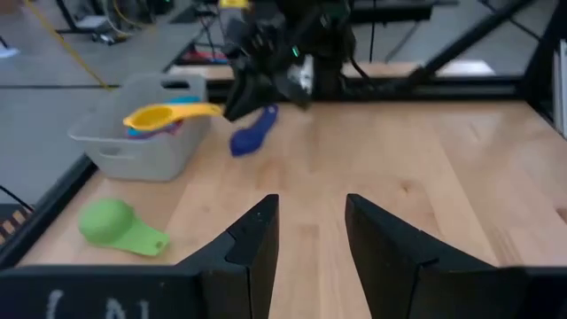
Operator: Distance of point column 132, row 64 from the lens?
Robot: Roughly 299.3cm.
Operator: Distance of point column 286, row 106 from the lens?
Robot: Roughly 54.9cm.
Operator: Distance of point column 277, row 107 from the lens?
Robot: Roughly 52.9cm.
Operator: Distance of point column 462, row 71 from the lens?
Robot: Roughly 60.1cm.
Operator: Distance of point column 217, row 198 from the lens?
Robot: Roughly 38.8cm.
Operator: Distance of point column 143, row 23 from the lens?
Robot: Roughly 389.6cm.
